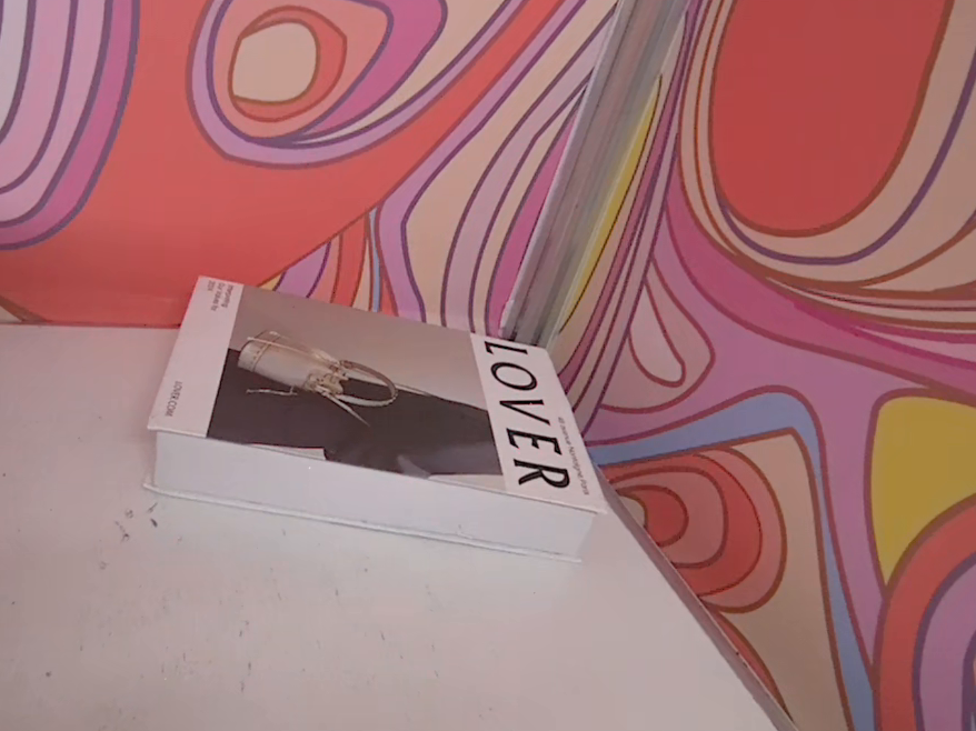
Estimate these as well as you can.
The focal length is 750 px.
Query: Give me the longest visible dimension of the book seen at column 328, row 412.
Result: 27.0 centimetres
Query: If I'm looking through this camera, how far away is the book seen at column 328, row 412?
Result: 45.4 centimetres
